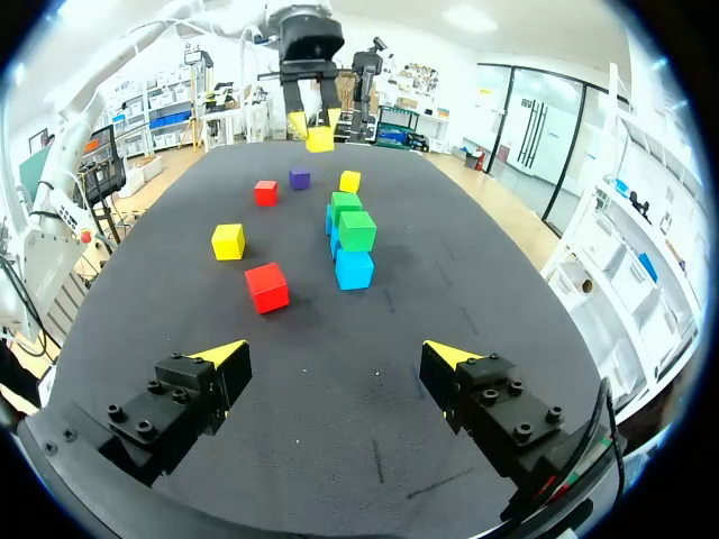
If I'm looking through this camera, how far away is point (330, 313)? Approximately 214 mm.
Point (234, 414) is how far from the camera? Depth: 131 mm.
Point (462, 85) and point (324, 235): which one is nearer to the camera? Should be point (324, 235).
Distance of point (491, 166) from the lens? Around 3632 mm.
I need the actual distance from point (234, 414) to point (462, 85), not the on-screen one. Best guess: 5439 mm.
